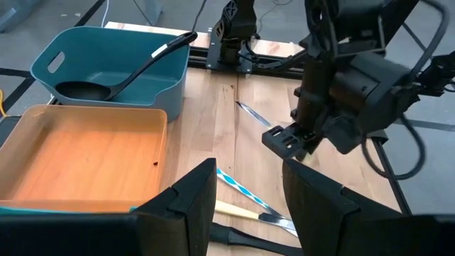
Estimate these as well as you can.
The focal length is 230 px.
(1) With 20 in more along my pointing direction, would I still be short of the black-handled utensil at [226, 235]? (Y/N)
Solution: N
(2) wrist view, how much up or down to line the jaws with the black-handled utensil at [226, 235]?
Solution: 9.0 in down
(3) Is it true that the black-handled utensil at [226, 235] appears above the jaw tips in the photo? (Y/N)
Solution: N
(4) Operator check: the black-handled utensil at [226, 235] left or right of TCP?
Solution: left
